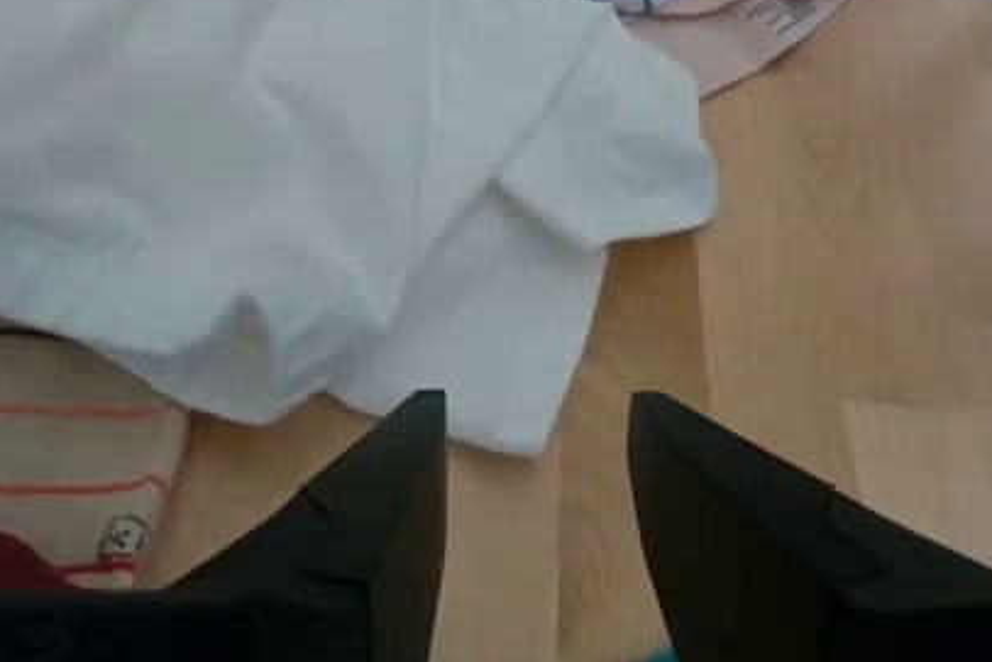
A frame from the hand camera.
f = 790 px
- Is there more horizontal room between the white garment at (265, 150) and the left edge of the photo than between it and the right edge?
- no
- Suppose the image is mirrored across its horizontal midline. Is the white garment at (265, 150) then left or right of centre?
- left
